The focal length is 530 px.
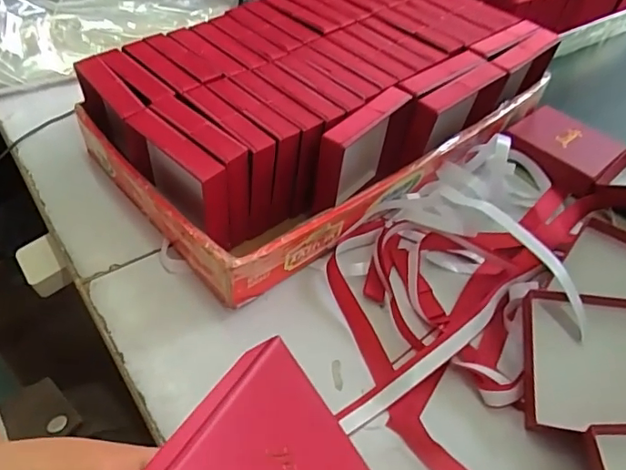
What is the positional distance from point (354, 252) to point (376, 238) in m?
0.024

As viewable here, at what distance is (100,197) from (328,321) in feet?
0.774

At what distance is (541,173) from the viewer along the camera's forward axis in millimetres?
518

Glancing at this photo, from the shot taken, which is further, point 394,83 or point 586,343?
point 394,83

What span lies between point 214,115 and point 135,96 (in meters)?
0.067

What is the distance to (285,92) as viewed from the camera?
1.399 feet

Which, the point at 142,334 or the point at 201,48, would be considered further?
the point at 201,48

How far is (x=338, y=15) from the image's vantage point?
20.32 inches

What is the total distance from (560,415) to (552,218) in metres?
0.186

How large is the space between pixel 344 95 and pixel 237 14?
0.165 meters

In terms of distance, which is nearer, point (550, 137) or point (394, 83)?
point (394, 83)

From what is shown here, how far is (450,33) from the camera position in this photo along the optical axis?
0.515 metres

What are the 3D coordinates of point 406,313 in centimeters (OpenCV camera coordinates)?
(6.9, 6.0, 40.8)

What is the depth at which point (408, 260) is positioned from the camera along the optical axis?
0.439 meters

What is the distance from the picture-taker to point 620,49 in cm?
77.9

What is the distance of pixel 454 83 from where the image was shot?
1.472 feet

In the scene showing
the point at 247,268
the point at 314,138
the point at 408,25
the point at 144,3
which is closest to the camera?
the point at 247,268

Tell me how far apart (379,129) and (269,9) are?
0.175 metres

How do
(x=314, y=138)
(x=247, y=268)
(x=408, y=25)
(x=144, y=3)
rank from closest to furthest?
(x=247, y=268) < (x=314, y=138) < (x=408, y=25) < (x=144, y=3)

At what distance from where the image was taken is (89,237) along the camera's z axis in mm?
419

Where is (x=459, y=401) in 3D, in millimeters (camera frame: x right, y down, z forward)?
(96, 110, 361)

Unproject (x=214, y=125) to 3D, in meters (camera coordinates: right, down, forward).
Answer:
(-0.073, -0.081, 0.383)

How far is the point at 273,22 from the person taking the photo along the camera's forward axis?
504 mm
